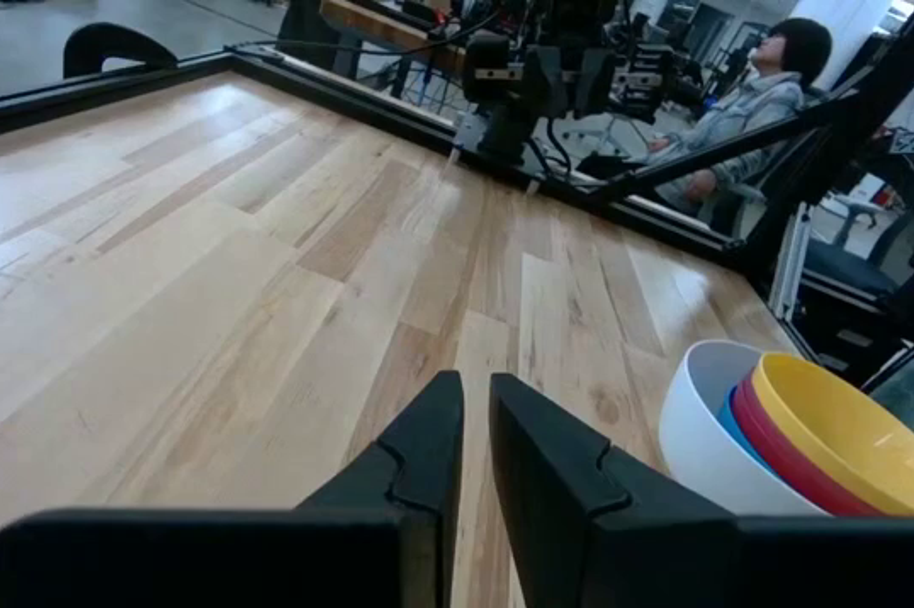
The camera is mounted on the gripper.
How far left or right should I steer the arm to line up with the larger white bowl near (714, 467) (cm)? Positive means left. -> -13.9
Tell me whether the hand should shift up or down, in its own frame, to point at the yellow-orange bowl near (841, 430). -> down
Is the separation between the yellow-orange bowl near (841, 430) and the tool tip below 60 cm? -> Yes.
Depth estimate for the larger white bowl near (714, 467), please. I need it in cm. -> 28.7
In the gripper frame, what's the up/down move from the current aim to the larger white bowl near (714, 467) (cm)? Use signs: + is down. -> +12.0
